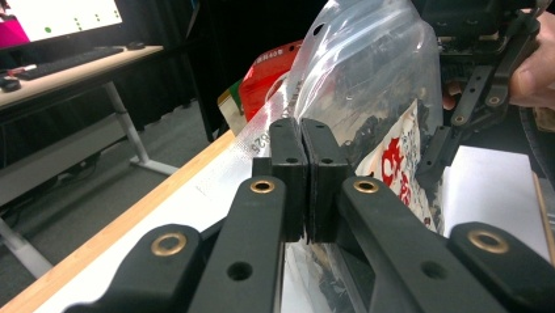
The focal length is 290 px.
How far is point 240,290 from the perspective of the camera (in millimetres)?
48

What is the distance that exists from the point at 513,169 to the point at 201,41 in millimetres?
1238

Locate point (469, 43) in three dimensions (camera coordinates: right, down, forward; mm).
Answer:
(140, -82, 206)

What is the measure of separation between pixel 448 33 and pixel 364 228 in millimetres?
211

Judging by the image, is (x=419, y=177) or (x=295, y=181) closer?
(x=295, y=181)

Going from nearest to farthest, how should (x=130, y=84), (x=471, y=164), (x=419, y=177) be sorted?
(x=419, y=177), (x=471, y=164), (x=130, y=84)

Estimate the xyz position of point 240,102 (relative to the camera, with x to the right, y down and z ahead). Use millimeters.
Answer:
(-52, -77, 407)

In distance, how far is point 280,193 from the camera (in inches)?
2.97

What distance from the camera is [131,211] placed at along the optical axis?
0.493 metres

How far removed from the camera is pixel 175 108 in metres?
2.617

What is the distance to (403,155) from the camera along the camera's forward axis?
165 millimetres

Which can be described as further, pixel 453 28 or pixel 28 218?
pixel 28 218

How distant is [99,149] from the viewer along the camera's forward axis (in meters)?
1.679

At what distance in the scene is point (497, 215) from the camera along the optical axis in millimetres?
359

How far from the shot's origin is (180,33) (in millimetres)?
2172

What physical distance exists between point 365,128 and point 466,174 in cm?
37.4

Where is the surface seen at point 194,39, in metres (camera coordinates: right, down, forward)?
(-0.372, -0.526, 1.280)

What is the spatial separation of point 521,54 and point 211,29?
47.86 inches

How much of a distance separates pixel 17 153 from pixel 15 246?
1.578 feet

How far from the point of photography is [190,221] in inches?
16.84

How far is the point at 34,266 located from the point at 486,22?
172.6 centimetres

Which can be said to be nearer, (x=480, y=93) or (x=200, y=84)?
(x=480, y=93)

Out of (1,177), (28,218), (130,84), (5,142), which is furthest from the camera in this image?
(130,84)
